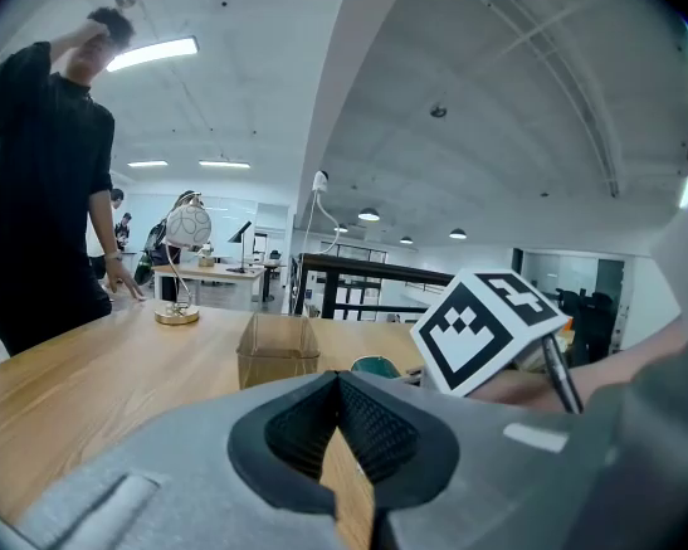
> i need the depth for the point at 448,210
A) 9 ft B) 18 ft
B
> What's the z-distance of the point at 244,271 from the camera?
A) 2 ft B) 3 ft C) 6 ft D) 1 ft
C
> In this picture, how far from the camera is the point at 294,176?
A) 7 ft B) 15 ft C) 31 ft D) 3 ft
B
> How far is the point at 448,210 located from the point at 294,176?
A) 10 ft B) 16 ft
B
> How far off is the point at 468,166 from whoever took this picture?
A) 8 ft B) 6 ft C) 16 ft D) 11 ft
D
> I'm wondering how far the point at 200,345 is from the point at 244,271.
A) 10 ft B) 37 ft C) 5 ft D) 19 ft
C
